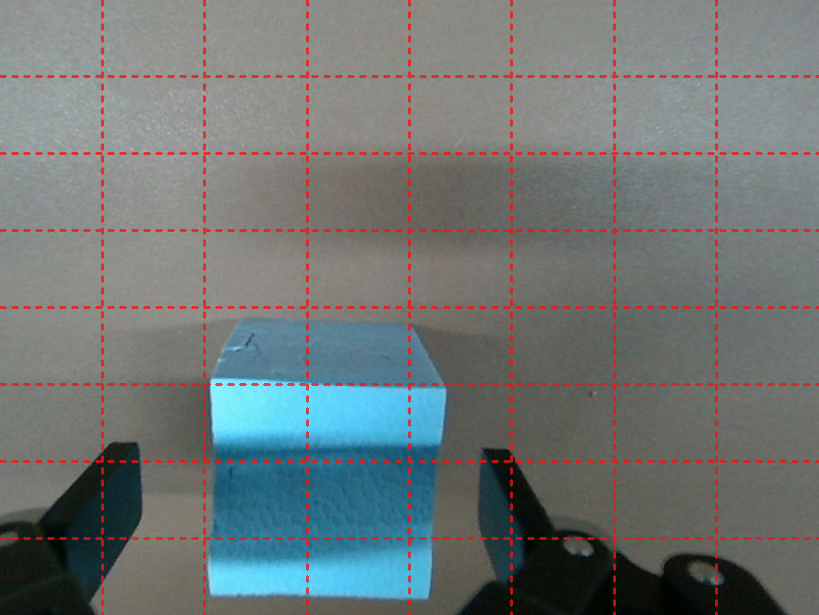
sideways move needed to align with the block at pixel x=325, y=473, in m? right by 0.005 meters
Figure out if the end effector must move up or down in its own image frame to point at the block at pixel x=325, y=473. up
